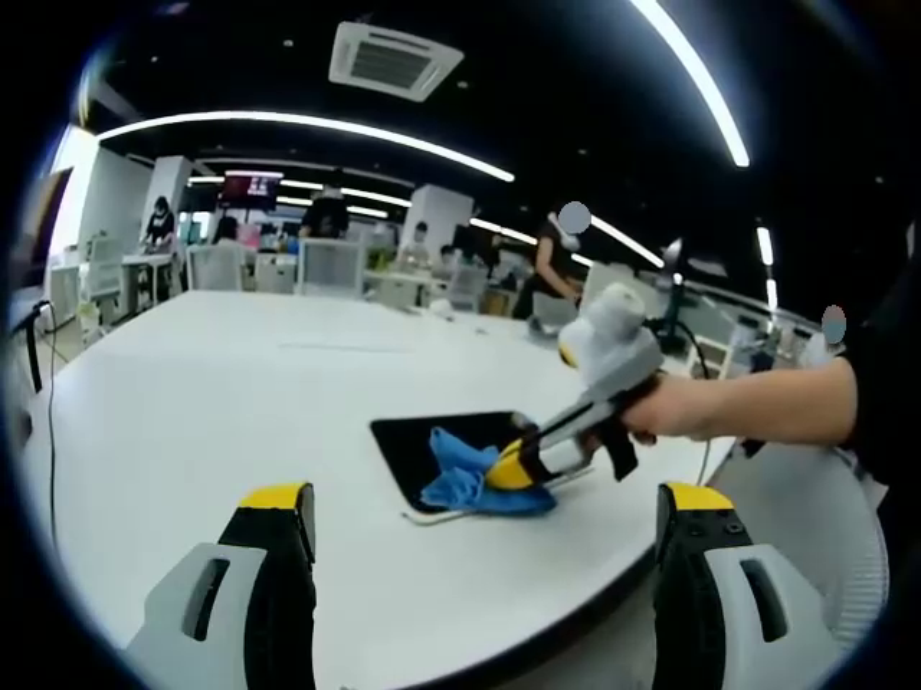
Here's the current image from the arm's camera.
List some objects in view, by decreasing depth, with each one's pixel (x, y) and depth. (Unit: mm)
- white office chair: [466, 285]; 3310 mm
- wall-mounted television: [241, 189]; 1909 mm
- white office chair: [325, 266]; 1739 mm
- black tablet: [403, 443]; 314 mm

